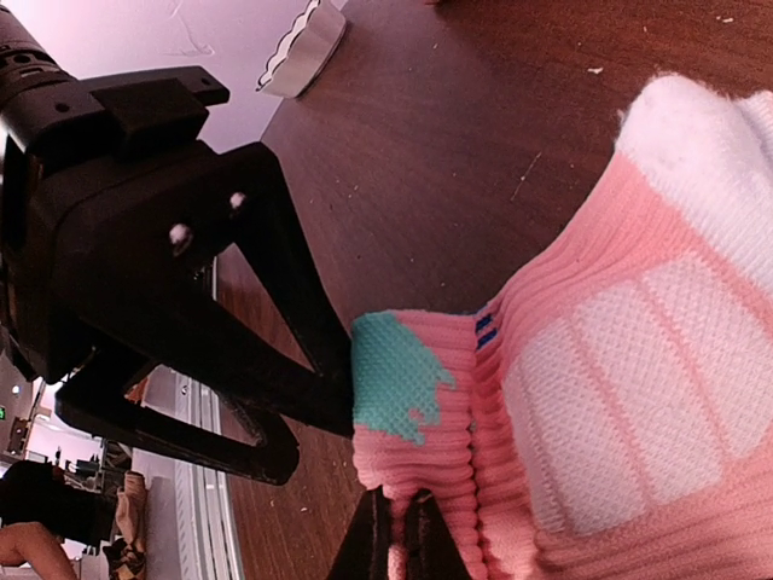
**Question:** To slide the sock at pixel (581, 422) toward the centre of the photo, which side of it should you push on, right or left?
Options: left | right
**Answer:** right

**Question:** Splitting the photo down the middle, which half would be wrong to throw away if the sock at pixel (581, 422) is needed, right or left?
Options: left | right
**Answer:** right

